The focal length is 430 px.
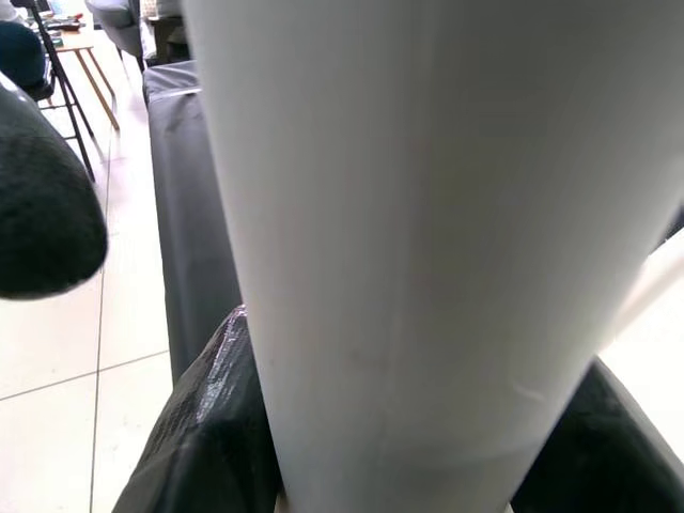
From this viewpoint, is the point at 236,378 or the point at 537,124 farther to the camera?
the point at 236,378

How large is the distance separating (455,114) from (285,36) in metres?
0.018

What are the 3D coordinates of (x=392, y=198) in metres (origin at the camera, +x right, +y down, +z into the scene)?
(0.006, -0.006, 0.045)

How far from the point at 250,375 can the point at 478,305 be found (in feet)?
0.109

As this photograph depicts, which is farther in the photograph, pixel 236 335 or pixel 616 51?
pixel 236 335

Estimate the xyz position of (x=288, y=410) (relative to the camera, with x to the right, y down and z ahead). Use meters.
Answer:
(-0.007, 0.021, 0.058)

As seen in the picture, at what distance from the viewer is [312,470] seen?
0.060 metres

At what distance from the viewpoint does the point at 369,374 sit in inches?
2.20

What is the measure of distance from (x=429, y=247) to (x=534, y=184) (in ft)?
0.041

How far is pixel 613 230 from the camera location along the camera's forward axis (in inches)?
1.84

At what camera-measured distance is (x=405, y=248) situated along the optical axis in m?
0.047

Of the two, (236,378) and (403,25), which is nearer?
(403,25)

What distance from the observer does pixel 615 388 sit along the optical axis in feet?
0.201

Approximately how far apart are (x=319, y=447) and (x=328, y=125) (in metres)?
0.042

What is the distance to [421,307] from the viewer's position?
0.051 meters

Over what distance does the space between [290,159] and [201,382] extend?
36 mm

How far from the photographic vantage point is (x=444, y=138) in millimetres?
41

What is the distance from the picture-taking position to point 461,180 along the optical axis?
0.043m

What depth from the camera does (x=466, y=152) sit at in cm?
4.1

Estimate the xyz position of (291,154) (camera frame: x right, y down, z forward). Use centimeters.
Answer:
(-0.5, -1.1, 4.6)
